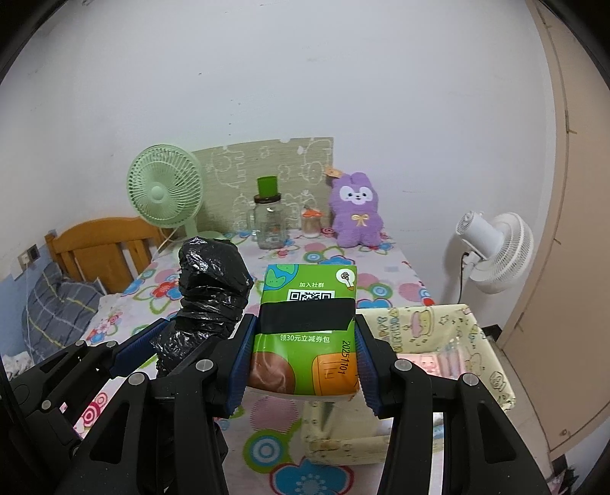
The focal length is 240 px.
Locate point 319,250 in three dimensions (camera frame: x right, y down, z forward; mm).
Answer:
(41, -27, 600)

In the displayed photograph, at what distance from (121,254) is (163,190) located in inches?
22.11

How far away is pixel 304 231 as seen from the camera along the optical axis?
0.67 meters

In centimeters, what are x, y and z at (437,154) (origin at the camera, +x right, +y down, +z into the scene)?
(43.0, -34.5, 60.9)

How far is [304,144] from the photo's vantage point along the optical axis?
61.9 cm

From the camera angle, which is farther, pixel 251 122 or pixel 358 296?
pixel 251 122

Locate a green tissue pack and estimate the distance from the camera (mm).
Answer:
(309, 328), 104 mm

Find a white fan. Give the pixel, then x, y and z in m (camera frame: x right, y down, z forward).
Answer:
(496,251), at (0.599, -0.029, 0.546)

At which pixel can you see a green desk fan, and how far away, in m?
[166,194], 0.457 m

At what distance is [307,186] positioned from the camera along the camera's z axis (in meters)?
0.68

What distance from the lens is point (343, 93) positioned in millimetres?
538

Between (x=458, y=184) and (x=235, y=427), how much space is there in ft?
2.90

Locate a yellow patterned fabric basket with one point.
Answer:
(492, 377)

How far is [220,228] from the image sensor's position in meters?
0.74

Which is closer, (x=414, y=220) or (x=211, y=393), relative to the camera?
(x=211, y=393)

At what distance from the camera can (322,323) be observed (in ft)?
0.34

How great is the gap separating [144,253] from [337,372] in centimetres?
90.8

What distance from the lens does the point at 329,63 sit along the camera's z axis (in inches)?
19.29

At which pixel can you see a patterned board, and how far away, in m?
[296,166], 0.651 m

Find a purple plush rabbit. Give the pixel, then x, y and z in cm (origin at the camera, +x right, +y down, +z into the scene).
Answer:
(357, 215), at (13.8, -11.6, 58.5)

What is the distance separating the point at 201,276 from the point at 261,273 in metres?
0.39

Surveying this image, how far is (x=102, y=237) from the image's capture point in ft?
2.32

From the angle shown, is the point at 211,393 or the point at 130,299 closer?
the point at 211,393
